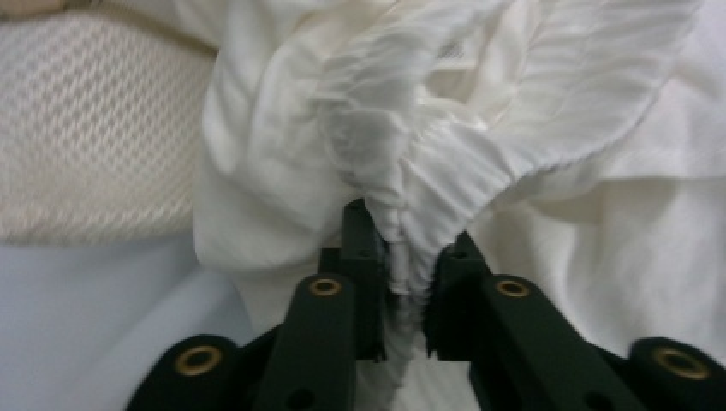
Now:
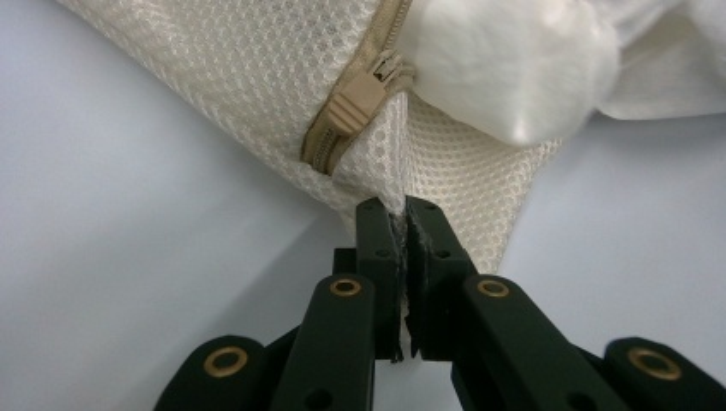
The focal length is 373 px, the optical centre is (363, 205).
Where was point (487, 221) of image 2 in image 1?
hidden
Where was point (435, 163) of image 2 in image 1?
hidden
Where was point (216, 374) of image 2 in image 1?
on the gripper
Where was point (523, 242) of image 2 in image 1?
hidden
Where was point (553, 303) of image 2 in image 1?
hidden
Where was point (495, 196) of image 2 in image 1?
hidden
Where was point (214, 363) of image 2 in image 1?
on the gripper
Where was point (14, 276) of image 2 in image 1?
out of view
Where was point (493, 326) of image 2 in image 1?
on the gripper
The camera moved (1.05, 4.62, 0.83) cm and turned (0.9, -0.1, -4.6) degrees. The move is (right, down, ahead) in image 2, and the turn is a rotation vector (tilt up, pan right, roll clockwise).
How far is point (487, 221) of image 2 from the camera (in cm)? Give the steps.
In image 1: hidden, so can't triangulate
Depth by eye ≈ 11.5 cm
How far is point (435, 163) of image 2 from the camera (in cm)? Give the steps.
In image 1: hidden, so can't triangulate
Depth by eye ≈ 12.3 cm
